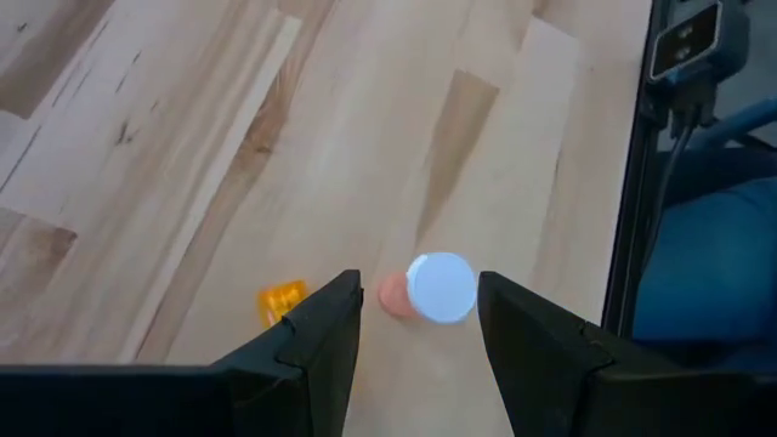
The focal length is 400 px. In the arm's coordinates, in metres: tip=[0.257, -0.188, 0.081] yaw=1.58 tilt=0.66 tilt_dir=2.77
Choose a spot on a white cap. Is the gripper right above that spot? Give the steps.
White cap: at (441, 274)
Where the gripper would land: (404, 296)
Gap right in the picture ≈ 0.013 m
Gap up in the picture ≈ 0.008 m
Picture right, in the arm's axes = (cos(yaw), sin(yaw)) = (cos(1.58), sin(1.58)) = (-0.009, 1.000)
Picture up, in the arm's axes = (-sin(yaw), cos(yaw)) = (-1.000, -0.009)
Move = gap right * picture right + gap up * picture up = 0.013 * (-0.009, 1.000) + 0.008 * (-1.000, -0.009) = (-0.008, 0.013) m
Target = tip + move = (0.257, -0.188) + (-0.008, 0.013) = (0.249, -0.175) m
Distance to move = sqrt((-0.008)^2 + 0.013^2) = 0.015 m
Lined up (within 0.02 m)? 0.015 < 0.02, so yes
